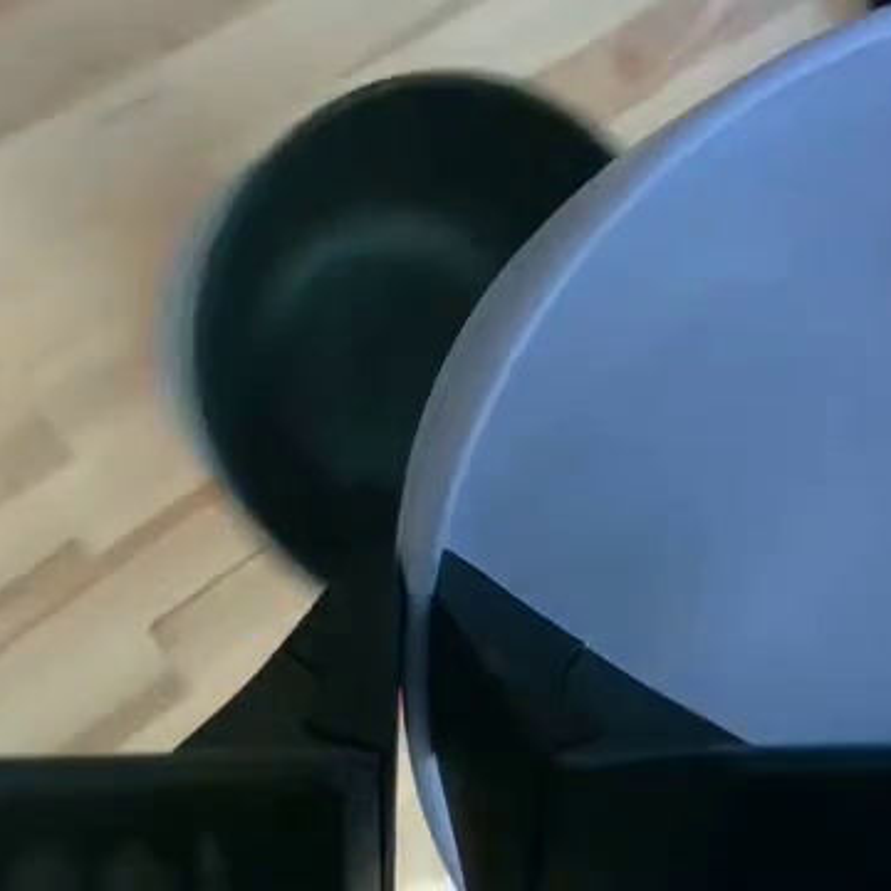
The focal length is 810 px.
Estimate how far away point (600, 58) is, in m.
0.442
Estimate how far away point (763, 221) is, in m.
0.108
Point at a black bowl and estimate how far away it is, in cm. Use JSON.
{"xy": [332, 263], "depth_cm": 26.3}
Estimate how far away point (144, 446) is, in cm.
38.5
